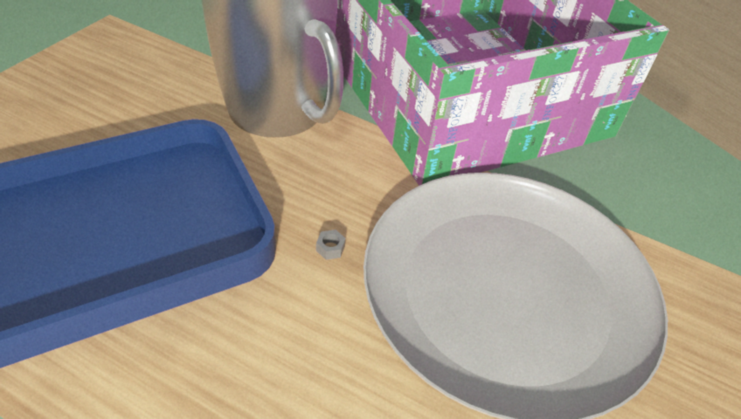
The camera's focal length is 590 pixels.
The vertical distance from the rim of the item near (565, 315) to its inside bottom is 14 millimetres.
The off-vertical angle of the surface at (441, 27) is 90 deg.
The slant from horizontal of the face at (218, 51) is 86 deg.
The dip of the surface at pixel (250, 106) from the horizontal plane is 83 deg.
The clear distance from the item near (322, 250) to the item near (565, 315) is 16 millimetres.
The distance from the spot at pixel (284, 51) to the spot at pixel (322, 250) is 130 millimetres.
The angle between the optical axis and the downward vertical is 43 deg.
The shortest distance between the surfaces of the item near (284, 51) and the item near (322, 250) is 81 millimetres.
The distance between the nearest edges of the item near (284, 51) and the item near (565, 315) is 72 millimetres.
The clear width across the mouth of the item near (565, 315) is 173 millimetres.
